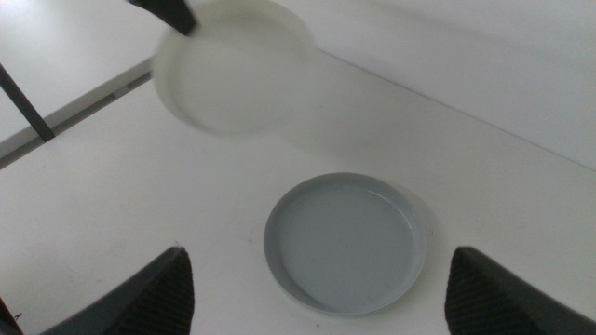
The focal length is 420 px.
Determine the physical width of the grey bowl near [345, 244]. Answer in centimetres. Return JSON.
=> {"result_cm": 18.0}
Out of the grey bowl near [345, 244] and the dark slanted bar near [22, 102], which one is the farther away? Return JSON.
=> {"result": "dark slanted bar"}
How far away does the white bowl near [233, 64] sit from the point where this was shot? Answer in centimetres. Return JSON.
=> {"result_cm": 49.0}
